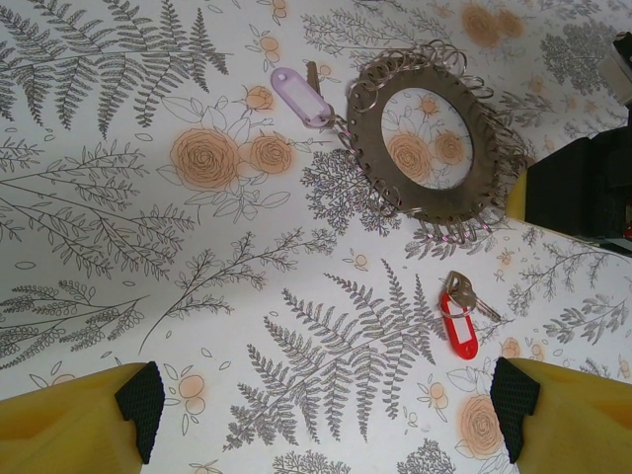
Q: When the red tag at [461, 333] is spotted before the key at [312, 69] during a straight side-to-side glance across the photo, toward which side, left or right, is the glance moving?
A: left
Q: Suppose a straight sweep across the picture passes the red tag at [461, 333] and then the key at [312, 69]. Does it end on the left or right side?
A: left
